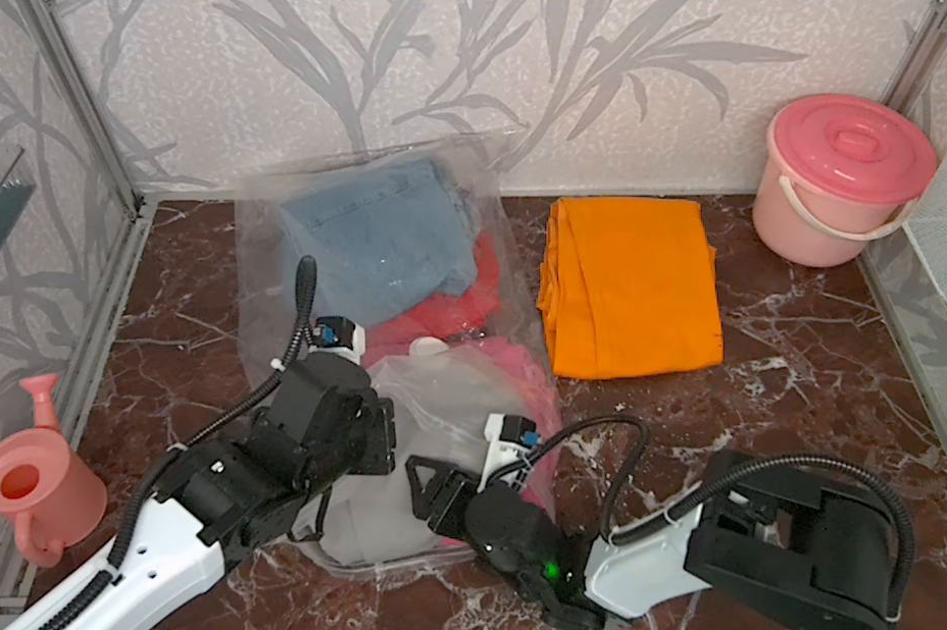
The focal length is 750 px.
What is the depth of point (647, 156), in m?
1.222
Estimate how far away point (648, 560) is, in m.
0.578
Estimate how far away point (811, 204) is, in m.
1.021
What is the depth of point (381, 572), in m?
0.855
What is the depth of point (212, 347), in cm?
105.3
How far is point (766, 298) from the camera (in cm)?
110.3
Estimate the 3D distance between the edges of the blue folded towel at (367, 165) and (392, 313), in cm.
24.3
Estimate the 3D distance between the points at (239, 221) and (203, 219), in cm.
7.6
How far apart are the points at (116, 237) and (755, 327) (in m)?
1.014
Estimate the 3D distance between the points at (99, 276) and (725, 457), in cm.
100.9
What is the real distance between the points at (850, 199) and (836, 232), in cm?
5.8
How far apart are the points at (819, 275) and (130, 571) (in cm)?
102.2
